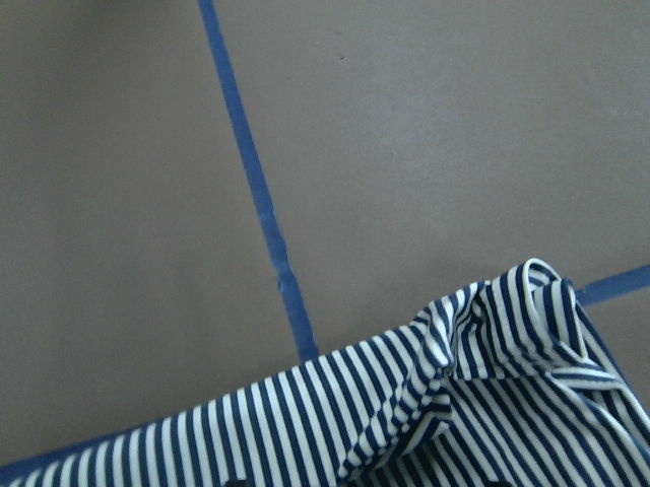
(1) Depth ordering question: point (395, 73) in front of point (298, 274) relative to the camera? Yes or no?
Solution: No.
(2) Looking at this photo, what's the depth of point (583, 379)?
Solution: About 7.8 in.
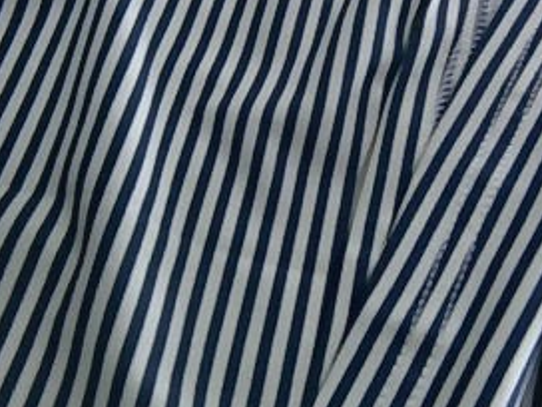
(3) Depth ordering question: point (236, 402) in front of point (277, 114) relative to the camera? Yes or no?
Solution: Yes.
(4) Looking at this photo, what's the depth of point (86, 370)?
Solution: About 8.1 in.
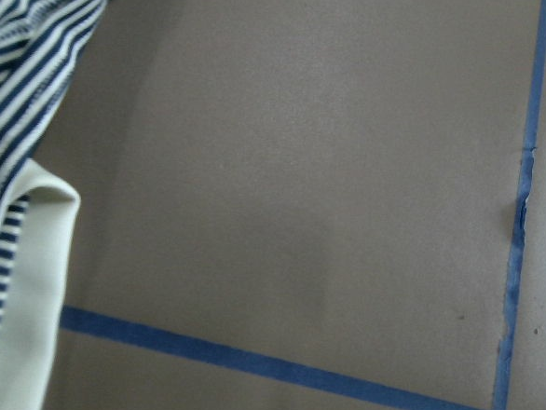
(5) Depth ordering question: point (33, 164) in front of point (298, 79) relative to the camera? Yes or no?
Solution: Yes.
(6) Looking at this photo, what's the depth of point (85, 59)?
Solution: About 8.3 in.
